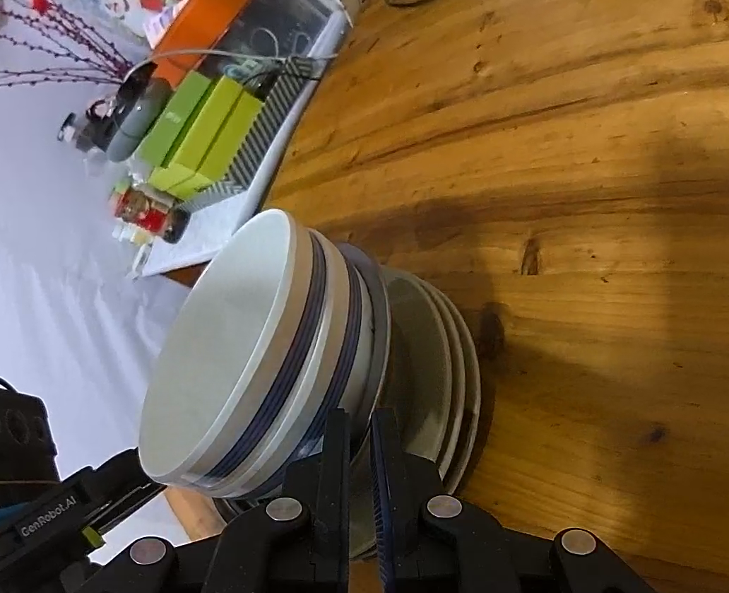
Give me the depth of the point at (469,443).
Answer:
~15.7 cm
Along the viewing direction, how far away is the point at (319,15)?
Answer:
~65.6 cm
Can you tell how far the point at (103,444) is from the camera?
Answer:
~103.3 cm
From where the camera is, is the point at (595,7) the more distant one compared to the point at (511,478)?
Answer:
yes
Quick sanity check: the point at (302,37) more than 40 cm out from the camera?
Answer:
yes
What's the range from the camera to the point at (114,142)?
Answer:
~55.6 cm
